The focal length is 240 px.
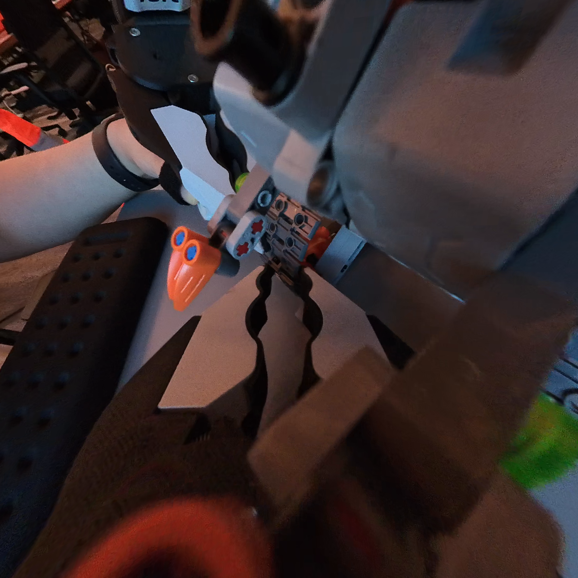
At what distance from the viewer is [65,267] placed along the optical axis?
0.225 m

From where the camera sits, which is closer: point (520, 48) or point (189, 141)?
point (520, 48)

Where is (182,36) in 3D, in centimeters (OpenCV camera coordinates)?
(-6.8, -16.2, 15.6)

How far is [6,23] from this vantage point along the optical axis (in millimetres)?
1289

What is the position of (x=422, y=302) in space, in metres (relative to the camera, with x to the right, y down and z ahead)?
(0.084, 0.009, 0.153)

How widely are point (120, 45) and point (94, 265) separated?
161 mm

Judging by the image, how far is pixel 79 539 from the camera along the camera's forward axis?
0.040 m

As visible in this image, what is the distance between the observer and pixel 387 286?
0.535ft

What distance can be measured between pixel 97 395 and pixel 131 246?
123 mm

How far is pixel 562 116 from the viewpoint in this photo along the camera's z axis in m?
0.032

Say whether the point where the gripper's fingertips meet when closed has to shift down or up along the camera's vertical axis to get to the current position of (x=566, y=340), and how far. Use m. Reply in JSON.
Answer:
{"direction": "down", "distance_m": 0.020}

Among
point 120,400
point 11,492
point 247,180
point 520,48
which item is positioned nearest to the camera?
point 520,48

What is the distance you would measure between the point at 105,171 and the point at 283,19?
0.285 m

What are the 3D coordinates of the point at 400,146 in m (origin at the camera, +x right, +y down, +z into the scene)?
(0.020, -0.025, 0.043)

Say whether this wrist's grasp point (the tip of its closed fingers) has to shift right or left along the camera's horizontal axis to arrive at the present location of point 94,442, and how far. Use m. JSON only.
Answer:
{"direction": "left", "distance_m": 0.044}

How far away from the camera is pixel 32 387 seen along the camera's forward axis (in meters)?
0.171

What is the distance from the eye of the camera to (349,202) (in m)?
0.059

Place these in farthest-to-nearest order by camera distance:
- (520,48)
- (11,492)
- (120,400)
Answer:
(11,492) → (120,400) → (520,48)

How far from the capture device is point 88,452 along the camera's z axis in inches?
2.15

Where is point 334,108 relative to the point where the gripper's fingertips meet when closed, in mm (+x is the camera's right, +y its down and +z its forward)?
(10, -20, -109)

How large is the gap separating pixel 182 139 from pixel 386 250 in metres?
0.140

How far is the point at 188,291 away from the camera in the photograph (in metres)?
0.100

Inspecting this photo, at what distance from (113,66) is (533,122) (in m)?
3.672

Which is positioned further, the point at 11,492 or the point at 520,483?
the point at 11,492

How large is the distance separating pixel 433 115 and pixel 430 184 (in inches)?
0.40

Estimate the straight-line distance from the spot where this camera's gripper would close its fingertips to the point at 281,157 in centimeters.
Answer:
9.6
